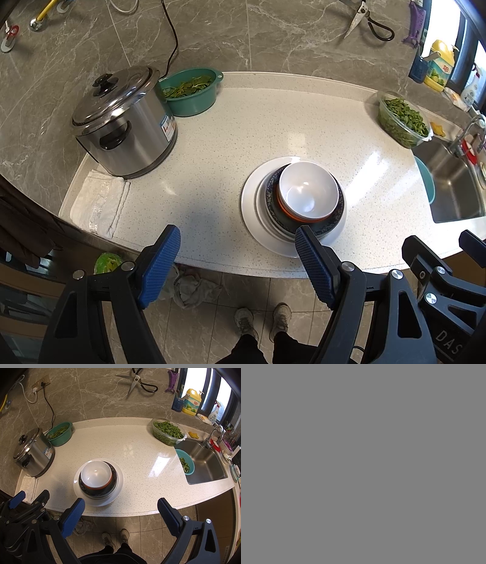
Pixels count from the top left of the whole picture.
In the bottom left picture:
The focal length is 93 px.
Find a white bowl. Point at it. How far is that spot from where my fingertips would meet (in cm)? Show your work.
Where the fingertips would meet: at (121, 498), depth ≈ 12.9 cm
White bowl: at (96, 474), depth ≈ 36.2 cm
Forward = object depth - fingertip depth = 36.2 - 12.9 = 23.3 cm
Right of the fingertips ≈ -10.0 cm
Down from the fingertips ≈ -3.0 cm
Straight-line distance = √(forward² + right² + down²) = √(23.3² + (-10.0)² + (-3.0)²) = 25.5 cm
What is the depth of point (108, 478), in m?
0.33
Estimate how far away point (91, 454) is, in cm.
48.6
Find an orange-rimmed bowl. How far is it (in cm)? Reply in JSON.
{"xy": [104, 485], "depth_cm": 31.2}
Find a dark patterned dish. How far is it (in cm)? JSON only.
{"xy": [114, 477], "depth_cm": 34.6}
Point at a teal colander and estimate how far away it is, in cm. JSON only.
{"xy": [186, 461], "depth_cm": 71.3}
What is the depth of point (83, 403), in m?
0.44
